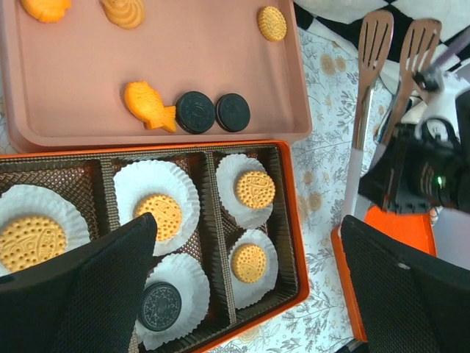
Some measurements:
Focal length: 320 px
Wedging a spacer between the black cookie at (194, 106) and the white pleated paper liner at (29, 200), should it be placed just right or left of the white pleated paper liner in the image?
Right.
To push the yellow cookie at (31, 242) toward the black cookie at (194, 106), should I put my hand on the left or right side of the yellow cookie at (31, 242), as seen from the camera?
Left.
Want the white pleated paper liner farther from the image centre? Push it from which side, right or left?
Right.
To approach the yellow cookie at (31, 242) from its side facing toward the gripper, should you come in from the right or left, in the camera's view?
Right.
